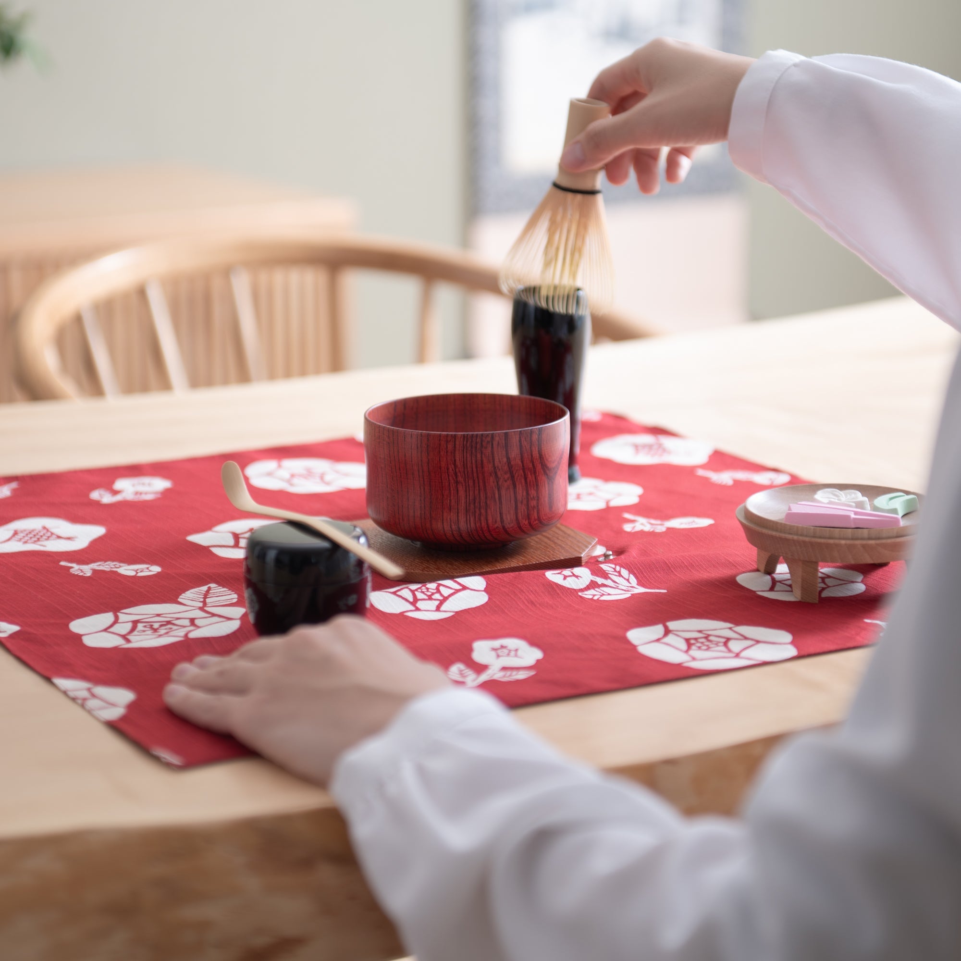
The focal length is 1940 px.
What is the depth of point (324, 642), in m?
0.895
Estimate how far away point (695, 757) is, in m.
0.901
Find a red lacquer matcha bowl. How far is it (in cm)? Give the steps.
Location: (466, 467)
Opposite edges: (368, 471), (566, 465)
Size in the image = sqrt((566 - 368)^2 + (471 - 465)^2) = 198 px
Real size: about 11.1 cm
Depth = focal length * real size / size in the image = 1940 * 11.1 / 198 = 108.8 cm
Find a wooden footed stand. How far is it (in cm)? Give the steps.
Location: (817, 540)
Opposite edges: (744, 532), (913, 544)
Size in the image = sqrt((913 - 744)^2 + (544 - 532)^2) = 169 px
Real size: about 9.2 cm
Depth = focal length * real size / size in the image = 1940 * 9.2 / 169 = 105.6 cm
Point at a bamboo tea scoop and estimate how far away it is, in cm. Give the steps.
Location: (304, 520)
Opposite edges: (220, 477), (402, 573)
Size in the image = sqrt((402 - 220)^2 + (573 - 477)^2) = 206 px
Real size: about 10.6 cm
Depth = focal length * real size / size in the image = 1940 * 10.6 / 206 = 99.8 cm
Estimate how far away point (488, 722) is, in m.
0.823
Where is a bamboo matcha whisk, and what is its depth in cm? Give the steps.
Location: (566, 236)
Opposite edges: (552, 309), (591, 100)
Size in the image = sqrt((591 - 552)^2 + (309 - 100)^2) = 213 px
Real size: about 13.5 cm
Depth = focal length * real size / size in the image = 1940 * 13.5 / 213 = 123.0 cm
